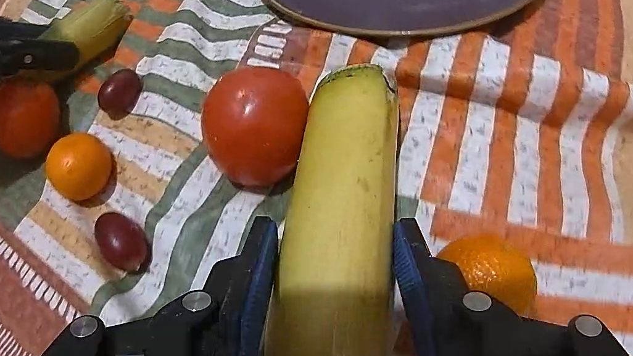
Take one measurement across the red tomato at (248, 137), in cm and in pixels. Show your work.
True size ≈ 4.8 cm
Endpoints: (239, 186), (263, 67)
Size in the image = sqrt((263 - 239)^2 + (186 - 67)^2) = 121 px
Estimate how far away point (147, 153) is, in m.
0.16
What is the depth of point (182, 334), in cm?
6.6
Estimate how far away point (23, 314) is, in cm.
11.3
